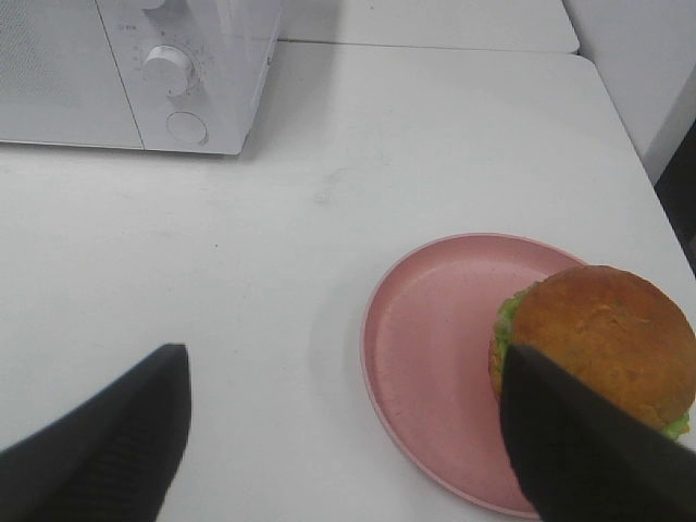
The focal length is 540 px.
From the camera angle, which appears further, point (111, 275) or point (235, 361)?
point (111, 275)

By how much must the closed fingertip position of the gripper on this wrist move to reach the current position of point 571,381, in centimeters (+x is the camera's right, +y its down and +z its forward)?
(4.0, -0.6, -2.1)

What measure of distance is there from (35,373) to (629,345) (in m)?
0.380

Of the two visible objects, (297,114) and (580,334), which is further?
(297,114)

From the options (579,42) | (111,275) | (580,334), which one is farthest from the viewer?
(579,42)

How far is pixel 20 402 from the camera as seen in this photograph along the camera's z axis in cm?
37.1

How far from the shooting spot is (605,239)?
1.573ft

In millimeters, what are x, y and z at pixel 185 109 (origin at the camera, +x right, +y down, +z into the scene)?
(-146, -116, 487)

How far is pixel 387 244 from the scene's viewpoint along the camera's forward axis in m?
0.472

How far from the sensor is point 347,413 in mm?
368

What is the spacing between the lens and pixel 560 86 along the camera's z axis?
0.641 metres

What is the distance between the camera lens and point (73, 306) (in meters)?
0.425

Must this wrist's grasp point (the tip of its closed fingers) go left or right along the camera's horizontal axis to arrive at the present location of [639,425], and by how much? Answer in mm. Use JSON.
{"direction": "right", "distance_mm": 45}

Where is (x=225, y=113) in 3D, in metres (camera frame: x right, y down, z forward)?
(-0.111, -0.113, 0.489)

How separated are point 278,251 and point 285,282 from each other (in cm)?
3.3

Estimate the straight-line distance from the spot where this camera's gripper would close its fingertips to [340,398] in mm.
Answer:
267

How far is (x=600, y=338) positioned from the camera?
276 mm

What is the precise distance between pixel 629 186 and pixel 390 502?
14.87 inches

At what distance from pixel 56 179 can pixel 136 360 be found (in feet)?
0.751

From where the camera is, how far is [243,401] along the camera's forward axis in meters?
0.373

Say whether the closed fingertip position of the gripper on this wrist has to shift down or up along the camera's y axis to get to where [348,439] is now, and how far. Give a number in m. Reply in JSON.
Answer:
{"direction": "down", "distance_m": 0.100}

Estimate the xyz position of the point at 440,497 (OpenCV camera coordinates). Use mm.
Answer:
(56, 157, 332)

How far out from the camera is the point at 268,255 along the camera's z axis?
462 millimetres

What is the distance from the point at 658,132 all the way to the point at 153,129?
48.4cm

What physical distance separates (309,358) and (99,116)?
301 millimetres

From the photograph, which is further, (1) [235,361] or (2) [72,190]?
(2) [72,190]

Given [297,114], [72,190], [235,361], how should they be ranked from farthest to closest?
[297,114], [72,190], [235,361]
